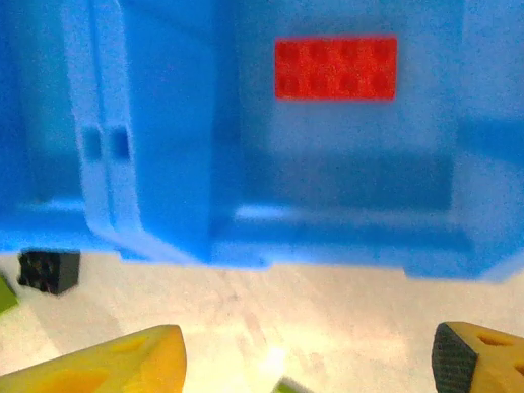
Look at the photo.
Which way the bright blue shallow plastic tray seen at column 139, row 128 moves to reach the red lego seen at column 353, row 67, left or right in the image: right.
Vertical direction in the photo, the red lego seen at column 353, row 67 to the bright blue shallow plastic tray seen at column 139, row 128: down.
